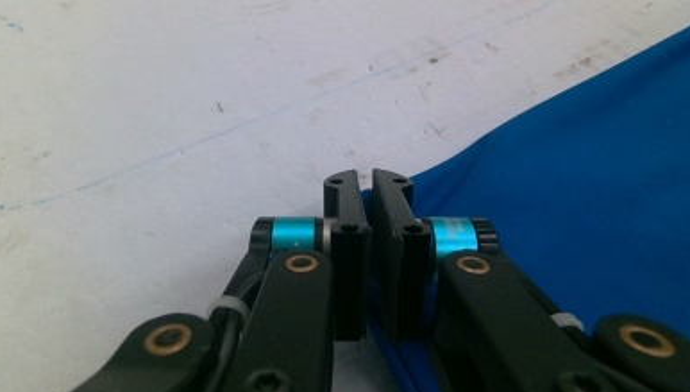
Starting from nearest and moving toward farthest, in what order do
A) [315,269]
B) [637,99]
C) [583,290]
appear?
[315,269], [583,290], [637,99]

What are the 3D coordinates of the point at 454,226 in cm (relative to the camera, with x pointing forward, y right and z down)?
(8.9, 2.5, 0.7)

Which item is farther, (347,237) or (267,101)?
(267,101)

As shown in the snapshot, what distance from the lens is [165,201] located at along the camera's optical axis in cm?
12.2

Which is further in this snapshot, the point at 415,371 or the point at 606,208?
the point at 606,208

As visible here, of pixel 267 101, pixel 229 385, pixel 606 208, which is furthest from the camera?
pixel 267 101

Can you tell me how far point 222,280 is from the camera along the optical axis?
11.1cm

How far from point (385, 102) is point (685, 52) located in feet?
0.499

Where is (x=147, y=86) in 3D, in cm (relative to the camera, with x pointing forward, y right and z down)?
(14.6, -7.6, -4.2)

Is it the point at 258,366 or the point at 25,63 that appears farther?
the point at 25,63

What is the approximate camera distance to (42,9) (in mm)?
163

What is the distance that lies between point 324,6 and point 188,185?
11.4cm

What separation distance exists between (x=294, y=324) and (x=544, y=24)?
0.208 m

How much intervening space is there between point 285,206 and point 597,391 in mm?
95

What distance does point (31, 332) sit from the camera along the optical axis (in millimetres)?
97

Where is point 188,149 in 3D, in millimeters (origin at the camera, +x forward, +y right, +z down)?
(133, -55, -16)

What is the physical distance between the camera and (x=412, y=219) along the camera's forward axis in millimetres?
86

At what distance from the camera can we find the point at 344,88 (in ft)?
0.520

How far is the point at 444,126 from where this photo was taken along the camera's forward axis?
15.4cm

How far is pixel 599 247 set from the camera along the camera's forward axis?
0.381 ft

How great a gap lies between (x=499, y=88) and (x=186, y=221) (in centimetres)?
13.7

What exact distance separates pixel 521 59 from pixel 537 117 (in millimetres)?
38

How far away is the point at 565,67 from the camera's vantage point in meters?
0.183
